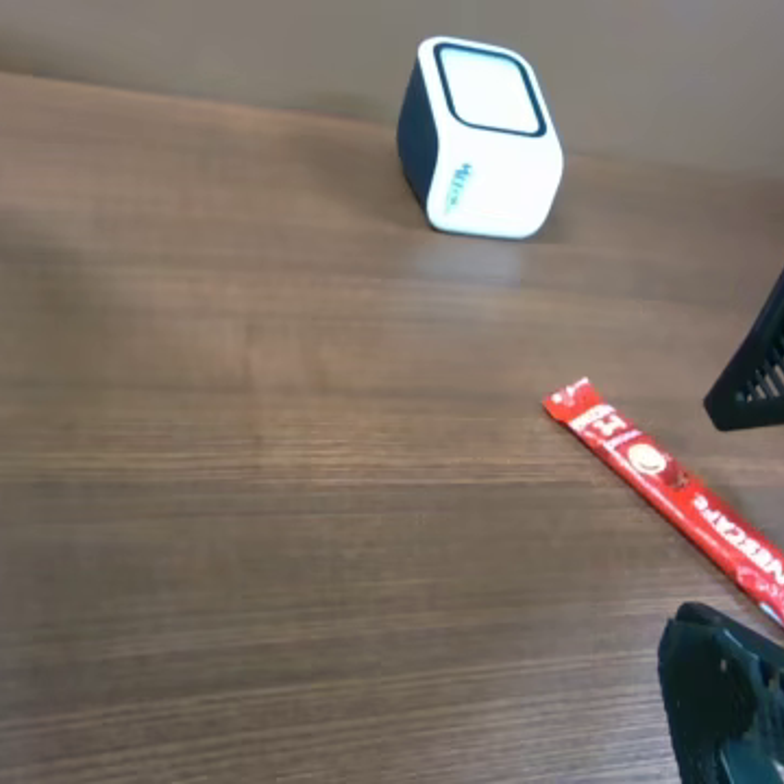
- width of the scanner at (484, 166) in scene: 11.0 cm
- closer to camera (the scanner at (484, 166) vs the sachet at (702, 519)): The sachet
